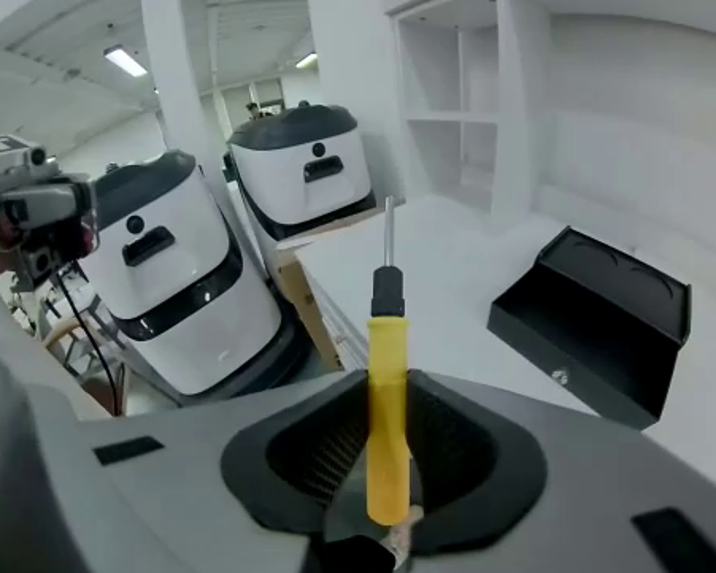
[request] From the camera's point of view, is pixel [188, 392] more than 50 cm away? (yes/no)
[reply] Yes.
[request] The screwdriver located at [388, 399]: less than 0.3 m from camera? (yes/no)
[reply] Yes.
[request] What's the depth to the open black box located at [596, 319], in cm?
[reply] 24.3 cm.
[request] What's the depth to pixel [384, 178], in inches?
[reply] 44.9 in.
